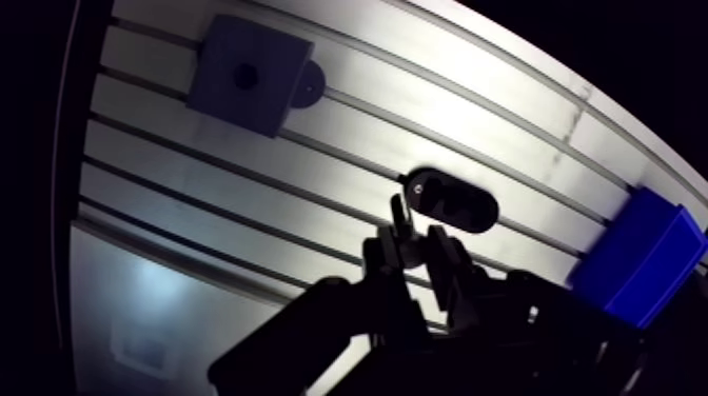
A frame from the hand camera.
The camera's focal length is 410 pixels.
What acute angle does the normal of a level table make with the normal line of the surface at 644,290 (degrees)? roughly 89 deg
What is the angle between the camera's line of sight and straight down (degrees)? roughly 23 deg
